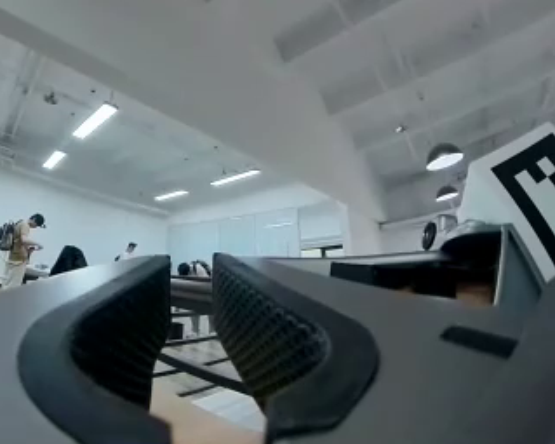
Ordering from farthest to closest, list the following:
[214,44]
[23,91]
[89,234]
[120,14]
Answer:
[89,234] > [23,91] > [214,44] > [120,14]

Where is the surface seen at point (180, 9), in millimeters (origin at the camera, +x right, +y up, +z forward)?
(-757, 1824, 1666)

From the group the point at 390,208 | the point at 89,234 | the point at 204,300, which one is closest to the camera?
the point at 204,300

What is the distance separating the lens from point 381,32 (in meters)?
3.035

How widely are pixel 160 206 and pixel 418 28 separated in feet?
21.903

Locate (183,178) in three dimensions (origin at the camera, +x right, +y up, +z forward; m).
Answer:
(-2.332, 1.026, 6.333)

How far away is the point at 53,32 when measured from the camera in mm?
821

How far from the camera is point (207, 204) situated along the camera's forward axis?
6590 mm

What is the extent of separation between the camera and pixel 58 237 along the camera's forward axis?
4.963m

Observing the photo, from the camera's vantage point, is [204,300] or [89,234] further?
[89,234]

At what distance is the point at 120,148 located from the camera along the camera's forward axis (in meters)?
4.896

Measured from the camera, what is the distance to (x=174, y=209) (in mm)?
6736

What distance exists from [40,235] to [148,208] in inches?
112.96

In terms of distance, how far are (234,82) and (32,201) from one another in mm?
5654

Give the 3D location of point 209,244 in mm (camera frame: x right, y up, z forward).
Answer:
(-1642, -608, 6621)

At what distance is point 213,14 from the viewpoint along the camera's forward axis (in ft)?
6.751

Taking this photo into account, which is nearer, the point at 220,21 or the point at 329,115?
the point at 220,21

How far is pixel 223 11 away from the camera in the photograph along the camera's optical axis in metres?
2.222

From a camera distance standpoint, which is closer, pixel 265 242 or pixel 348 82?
pixel 348 82

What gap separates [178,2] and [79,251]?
107.55 inches

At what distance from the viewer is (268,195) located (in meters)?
6.431

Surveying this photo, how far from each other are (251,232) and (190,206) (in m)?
1.715

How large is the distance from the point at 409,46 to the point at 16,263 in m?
6.381
